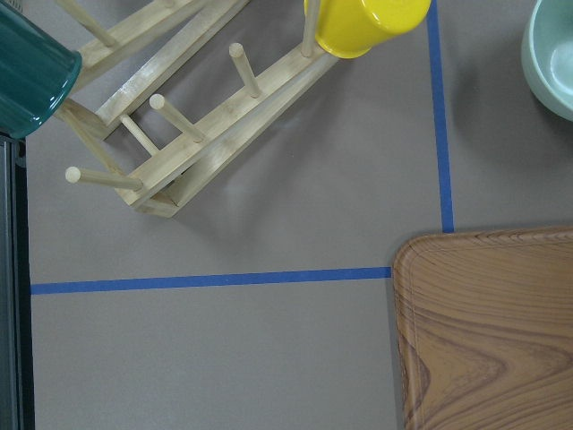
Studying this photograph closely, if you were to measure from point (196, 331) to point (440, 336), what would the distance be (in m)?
0.221

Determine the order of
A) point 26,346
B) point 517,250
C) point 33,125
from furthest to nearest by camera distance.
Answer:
point 26,346
point 517,250
point 33,125

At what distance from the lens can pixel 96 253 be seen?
0.406m

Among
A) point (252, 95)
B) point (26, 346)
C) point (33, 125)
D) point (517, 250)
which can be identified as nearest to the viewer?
point (33, 125)

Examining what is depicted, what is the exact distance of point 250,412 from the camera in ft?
1.258

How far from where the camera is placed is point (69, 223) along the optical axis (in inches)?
16.15

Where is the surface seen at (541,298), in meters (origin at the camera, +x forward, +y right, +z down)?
(0.357, 0.218, 0.070)

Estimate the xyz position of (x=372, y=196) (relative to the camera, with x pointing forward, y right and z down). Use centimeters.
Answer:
(38.6, 7.9, -1.9)

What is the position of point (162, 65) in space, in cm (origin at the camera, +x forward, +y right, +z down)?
(39.5, -11.8, -14.4)

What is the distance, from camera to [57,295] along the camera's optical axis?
1.335ft

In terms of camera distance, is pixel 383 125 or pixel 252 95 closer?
pixel 252 95

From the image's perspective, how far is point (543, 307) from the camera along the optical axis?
35.6 cm

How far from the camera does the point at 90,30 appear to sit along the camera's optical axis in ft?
0.990

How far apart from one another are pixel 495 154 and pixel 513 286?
4.66 inches

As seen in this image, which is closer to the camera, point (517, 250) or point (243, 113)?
point (243, 113)

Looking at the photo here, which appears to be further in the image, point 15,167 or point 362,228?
point 15,167

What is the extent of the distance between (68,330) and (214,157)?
22.1cm

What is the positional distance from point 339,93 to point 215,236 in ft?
0.591

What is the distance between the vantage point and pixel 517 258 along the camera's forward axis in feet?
1.182

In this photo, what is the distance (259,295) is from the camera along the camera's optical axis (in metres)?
0.390

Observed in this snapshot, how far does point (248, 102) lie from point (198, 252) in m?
0.152

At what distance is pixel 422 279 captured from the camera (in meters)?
0.367

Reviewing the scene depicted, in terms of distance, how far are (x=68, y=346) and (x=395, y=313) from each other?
0.313 meters
